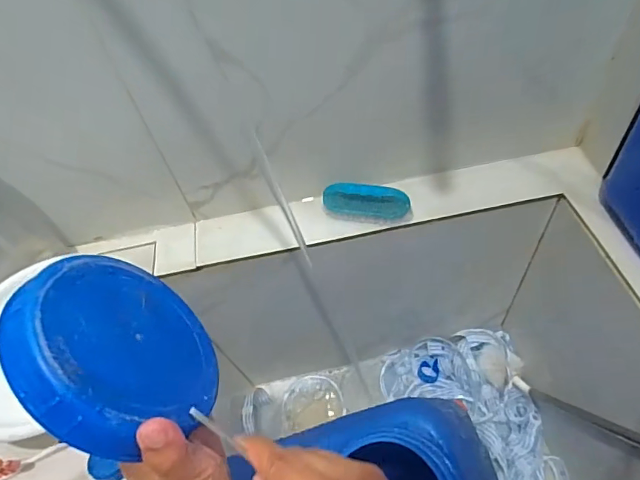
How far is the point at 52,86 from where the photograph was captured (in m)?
0.54

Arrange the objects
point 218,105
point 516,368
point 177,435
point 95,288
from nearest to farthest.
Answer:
point 177,435 < point 95,288 < point 218,105 < point 516,368

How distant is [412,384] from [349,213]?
41.7 centimetres

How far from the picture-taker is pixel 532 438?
76.7 centimetres

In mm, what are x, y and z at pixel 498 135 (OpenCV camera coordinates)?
(258, -151, 625)

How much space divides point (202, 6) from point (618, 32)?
1.639 feet

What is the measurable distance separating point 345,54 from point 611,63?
14.21 inches

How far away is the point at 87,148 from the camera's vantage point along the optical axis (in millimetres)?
578

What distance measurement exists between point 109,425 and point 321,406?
74.2 centimetres

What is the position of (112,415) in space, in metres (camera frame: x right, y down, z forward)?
(-0.095, 0.081, 0.214)

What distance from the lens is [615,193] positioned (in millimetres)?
556

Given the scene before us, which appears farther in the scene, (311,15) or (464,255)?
(464,255)

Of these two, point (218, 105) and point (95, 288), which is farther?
point (218, 105)

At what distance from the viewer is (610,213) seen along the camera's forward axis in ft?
1.87

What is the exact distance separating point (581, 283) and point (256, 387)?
2.093ft

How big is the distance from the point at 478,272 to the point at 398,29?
527mm

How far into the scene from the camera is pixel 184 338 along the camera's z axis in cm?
29.0

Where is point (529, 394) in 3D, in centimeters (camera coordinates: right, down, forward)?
(38.1, 28.1, 78.8)

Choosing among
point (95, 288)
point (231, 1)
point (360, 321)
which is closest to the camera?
point (95, 288)

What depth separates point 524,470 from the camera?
2.438 feet

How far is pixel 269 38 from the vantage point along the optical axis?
0.51 m

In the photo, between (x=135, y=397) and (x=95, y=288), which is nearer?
(x=135, y=397)

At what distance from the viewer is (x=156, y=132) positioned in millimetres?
555
